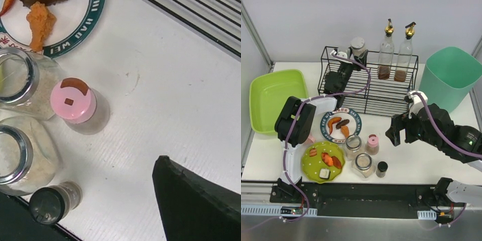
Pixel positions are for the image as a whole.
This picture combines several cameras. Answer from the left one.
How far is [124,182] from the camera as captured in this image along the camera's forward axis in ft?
1.347

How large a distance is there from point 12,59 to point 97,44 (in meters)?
0.143

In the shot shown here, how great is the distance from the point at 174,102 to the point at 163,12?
13.1 cm

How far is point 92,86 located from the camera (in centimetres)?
43.2

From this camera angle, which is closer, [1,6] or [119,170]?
[119,170]

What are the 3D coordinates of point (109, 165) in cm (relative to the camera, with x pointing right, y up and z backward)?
(-1.6, -6.4, -41.5)

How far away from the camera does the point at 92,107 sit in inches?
13.07

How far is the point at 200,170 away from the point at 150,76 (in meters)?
0.144

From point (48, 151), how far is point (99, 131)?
82 millimetres

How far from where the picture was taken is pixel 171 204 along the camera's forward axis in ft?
0.416

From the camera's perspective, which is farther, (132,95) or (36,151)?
(132,95)

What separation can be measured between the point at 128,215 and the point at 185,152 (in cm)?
11.4

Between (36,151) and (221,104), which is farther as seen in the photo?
(221,104)

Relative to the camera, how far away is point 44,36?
0.420m

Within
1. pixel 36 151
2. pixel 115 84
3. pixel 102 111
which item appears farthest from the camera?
pixel 115 84

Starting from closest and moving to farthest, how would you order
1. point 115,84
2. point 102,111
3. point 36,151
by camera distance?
point 36,151 < point 102,111 < point 115,84

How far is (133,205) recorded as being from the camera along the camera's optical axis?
40.6 centimetres

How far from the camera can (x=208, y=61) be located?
1.393 ft

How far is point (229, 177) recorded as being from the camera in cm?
40.3

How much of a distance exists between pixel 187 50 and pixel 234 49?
59 millimetres

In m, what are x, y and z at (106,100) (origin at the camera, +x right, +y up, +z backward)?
(-0.021, 0.029, -0.428)

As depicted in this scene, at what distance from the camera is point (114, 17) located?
442 mm

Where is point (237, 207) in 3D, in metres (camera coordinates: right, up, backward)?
(0.032, -0.025, -0.088)
